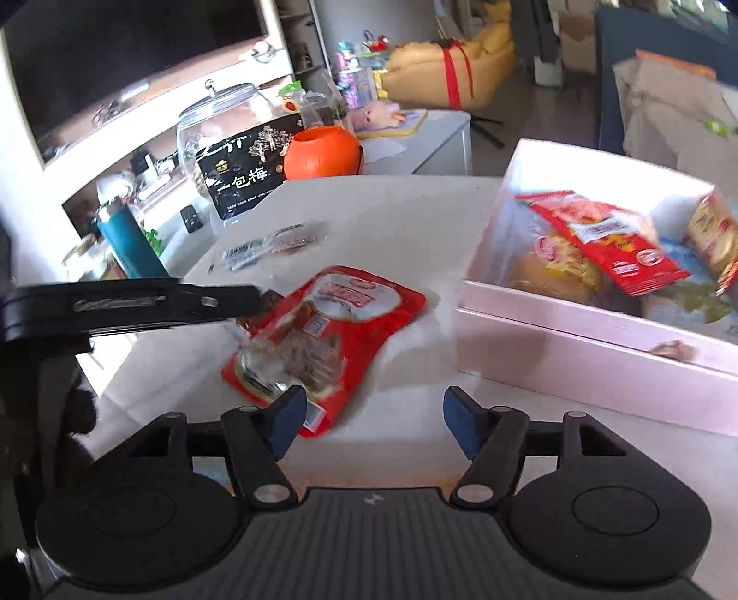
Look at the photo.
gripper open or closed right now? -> open, jaws apart
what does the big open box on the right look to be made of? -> It looks like cardboard.
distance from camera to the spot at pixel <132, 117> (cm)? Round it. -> 124
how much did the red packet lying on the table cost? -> can't tell from the photo
